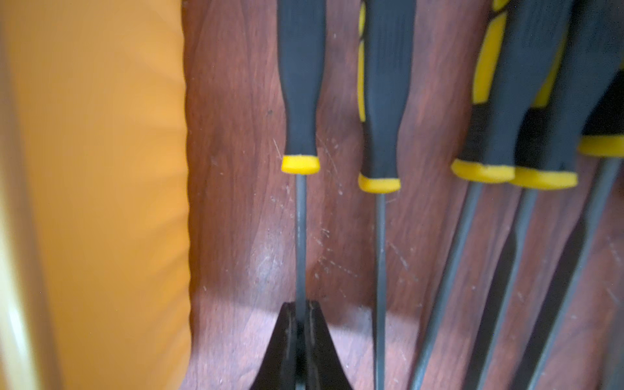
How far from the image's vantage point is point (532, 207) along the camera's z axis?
7.8cm

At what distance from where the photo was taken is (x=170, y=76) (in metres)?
0.077

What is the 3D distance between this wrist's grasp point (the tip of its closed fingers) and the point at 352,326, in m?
0.024

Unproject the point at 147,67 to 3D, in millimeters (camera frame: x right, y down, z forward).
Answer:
(-48, -36, 67)

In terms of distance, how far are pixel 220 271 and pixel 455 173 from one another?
0.352ft

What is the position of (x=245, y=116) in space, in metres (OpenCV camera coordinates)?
(-0.023, -0.028, 0.088)

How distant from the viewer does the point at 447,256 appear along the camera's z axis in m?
0.088

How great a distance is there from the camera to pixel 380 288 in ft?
0.300

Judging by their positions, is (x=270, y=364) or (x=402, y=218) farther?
(x=402, y=218)

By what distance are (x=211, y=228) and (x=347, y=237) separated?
0.202ft

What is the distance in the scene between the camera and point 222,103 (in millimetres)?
89

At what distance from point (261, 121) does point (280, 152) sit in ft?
0.045

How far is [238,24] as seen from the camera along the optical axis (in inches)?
3.21

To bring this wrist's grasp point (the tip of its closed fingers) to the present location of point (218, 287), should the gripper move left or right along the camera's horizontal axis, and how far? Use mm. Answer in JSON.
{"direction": "left", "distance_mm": 41}

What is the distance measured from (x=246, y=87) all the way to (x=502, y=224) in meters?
0.109

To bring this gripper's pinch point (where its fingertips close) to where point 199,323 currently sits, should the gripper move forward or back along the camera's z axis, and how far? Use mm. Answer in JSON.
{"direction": "forward", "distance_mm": 17}

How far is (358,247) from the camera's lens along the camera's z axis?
0.092m

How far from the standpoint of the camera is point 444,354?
9.6 cm

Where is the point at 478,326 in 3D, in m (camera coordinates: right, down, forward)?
(0.074, 0.052, 0.091)

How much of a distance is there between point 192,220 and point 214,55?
6.6cm

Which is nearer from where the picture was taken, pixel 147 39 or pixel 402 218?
pixel 147 39

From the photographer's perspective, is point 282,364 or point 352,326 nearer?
point 282,364

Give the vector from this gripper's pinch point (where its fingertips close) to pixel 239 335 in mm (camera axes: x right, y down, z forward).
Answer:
(-32, 16, 15)

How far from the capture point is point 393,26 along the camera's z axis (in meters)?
0.063
